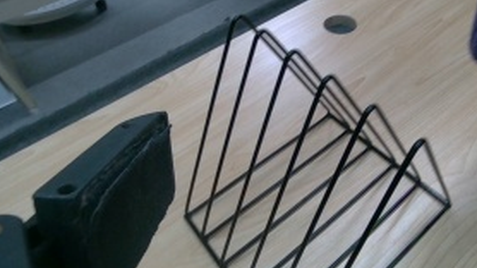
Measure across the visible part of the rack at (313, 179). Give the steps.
Physical span: about 24.1 cm
Opposite edges: (203, 130), (394, 265)
Apparent span = sqrt((394 - 203)^2 + (265 - 130)^2) = 234 px
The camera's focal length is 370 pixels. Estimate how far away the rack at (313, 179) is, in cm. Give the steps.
Distance = focal length * physical span / apparent span = 370 * 24.1 / 234 = 38.1 cm
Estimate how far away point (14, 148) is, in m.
1.216
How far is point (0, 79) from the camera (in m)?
1.190
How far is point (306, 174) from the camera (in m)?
0.377
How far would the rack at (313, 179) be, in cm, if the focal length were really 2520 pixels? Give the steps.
Distance = focal length * physical span / apparent span = 2520 * 24.1 / 234 = 259.5 cm
